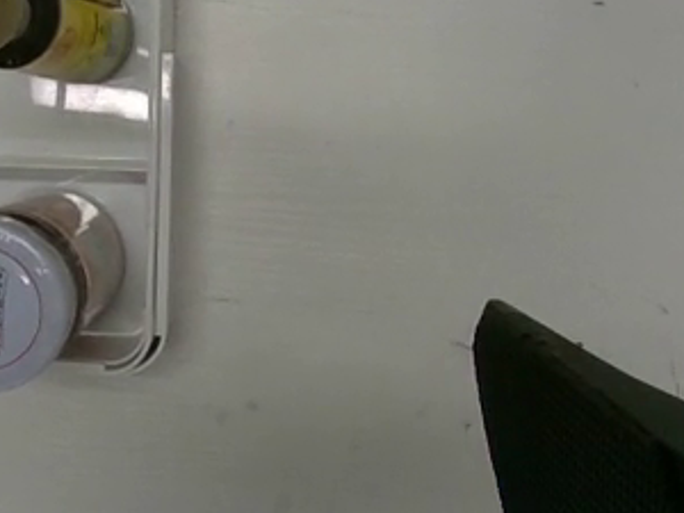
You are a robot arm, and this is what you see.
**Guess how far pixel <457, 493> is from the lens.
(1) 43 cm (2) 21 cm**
(1) 43 cm

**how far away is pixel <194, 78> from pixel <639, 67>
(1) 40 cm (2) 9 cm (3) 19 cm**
(3) 19 cm

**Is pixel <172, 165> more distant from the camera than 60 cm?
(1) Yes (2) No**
(2) No

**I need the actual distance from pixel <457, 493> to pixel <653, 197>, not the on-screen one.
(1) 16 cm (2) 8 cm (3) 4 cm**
(1) 16 cm

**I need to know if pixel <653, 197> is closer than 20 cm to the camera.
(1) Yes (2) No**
(2) No

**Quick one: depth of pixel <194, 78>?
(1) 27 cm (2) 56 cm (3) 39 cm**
(3) 39 cm

